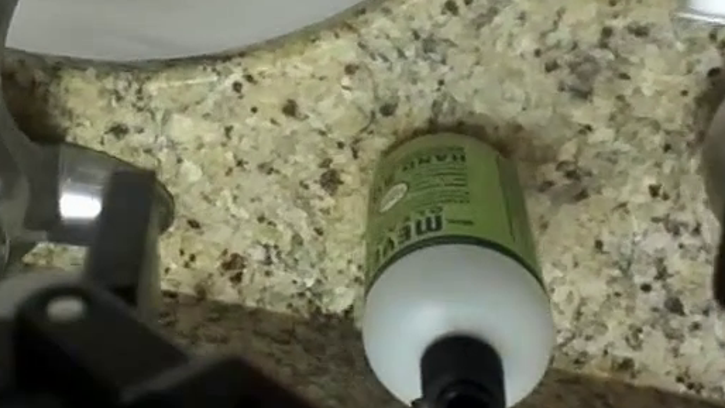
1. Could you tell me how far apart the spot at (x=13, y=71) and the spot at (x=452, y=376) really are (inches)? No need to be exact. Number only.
10
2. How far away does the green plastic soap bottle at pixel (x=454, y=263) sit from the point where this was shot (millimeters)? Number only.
365
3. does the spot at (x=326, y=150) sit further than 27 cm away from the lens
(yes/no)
Yes.
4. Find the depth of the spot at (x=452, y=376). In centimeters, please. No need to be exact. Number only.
35
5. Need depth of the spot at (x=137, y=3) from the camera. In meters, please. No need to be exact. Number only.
0.53
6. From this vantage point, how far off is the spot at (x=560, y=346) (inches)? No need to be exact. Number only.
20
